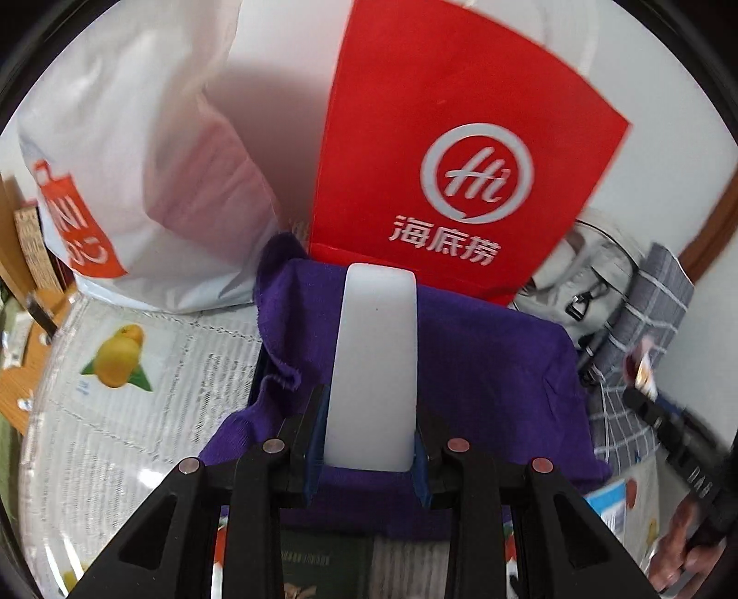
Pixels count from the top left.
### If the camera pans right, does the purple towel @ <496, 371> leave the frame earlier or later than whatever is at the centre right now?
Later.

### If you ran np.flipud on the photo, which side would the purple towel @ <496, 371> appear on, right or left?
Right.

